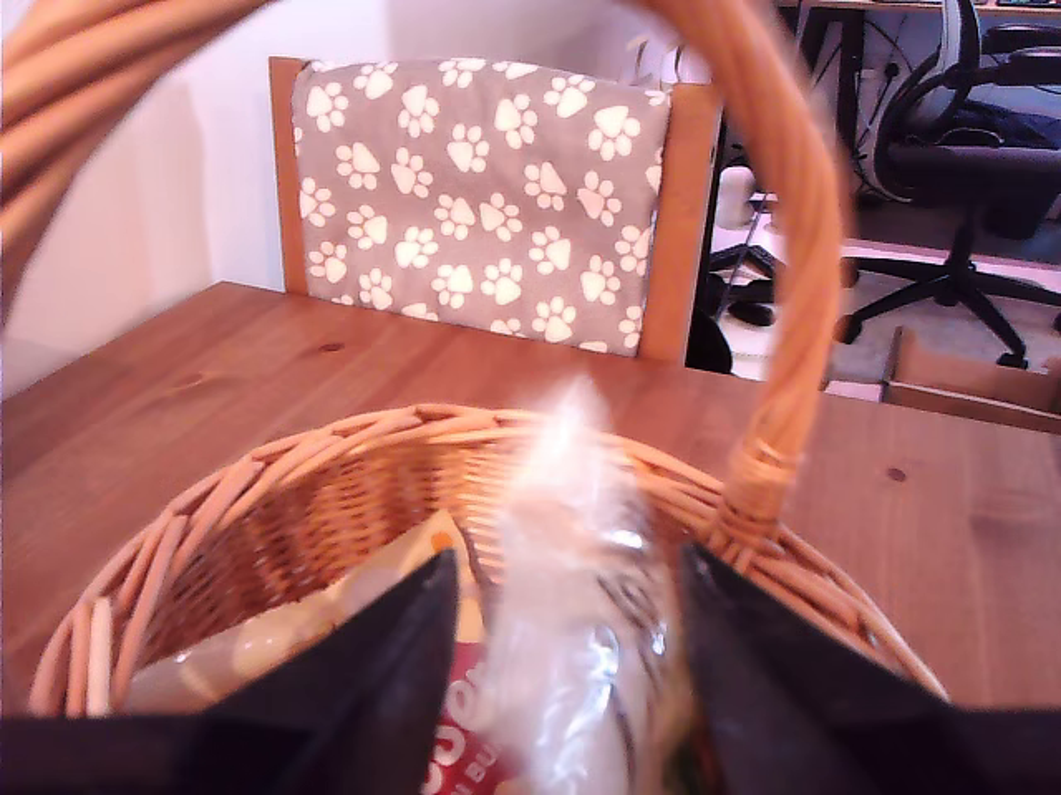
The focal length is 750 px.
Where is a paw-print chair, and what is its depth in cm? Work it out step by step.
Location: (481, 201)
Edge pixels: (465, 324), (498, 64)
Size in the image = √((498 - 465)² + (324 - 64)²) = 262 px
Actual size ≈ 17.6 cm
Depth = focal length × actual size / size in the image = 750 × 17.6 / 262 = 50.4 cm
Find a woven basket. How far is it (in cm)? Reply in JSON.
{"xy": [299, 515], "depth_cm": 24.0}
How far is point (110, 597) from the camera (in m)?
0.183
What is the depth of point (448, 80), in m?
0.502
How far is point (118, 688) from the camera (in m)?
0.163
